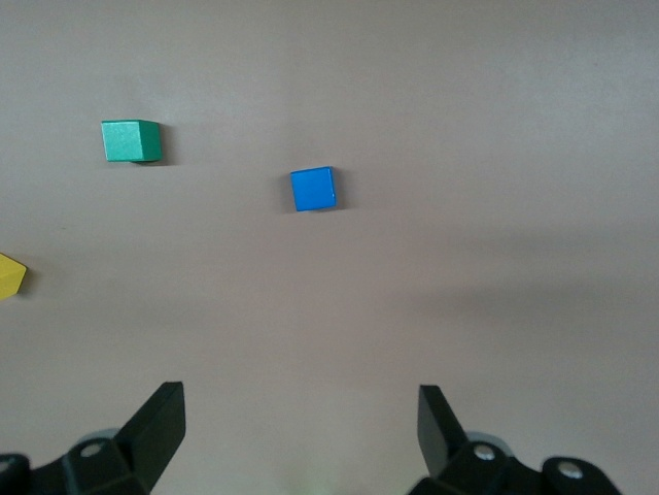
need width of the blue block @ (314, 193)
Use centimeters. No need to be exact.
It's about 5 centimeters across.

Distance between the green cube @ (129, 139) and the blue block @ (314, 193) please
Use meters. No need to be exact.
0.24 meters

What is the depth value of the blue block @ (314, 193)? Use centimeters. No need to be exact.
Roughly 50 centimeters.

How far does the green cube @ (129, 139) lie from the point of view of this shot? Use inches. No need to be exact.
Estimated at 19 inches.

